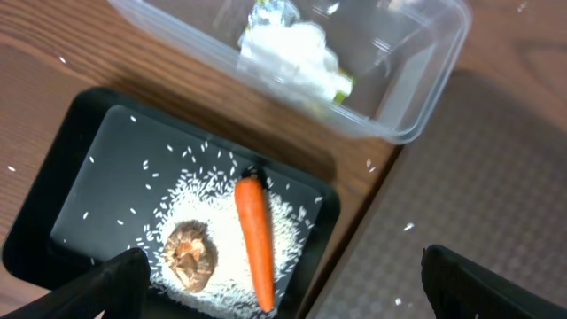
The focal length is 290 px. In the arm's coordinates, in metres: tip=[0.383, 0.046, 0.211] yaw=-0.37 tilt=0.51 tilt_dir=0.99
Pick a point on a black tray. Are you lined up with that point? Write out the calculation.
Black tray: pixel (38, 245)
Where the gripper would land: (261, 201)
Gap right in the picture ~ -0.219 m
Gap up in the picture ~ -0.045 m
Picture right, in the arm's axes = (cos(yaw), sin(yaw)) = (cos(-0.37), sin(-0.37)) = (0.932, -0.362)
Picture up, in the arm's axes = (-sin(yaw), cos(yaw)) = (0.362, 0.932)
Move = gap right * picture right + gap up * picture up = -0.219 * (0.932, -0.362) + (-0.045) * (0.362, 0.932) = (-0.220, 0.037) m
New position = tip + move = (0.383, 0.046) + (-0.220, 0.037) = (0.163, 0.083) m
Length of the move = sqrt((-0.220)**2 + 0.037**2) = 0.223 m
Lined up (within 0.02 m)? 0.223 >= 0.02, so no
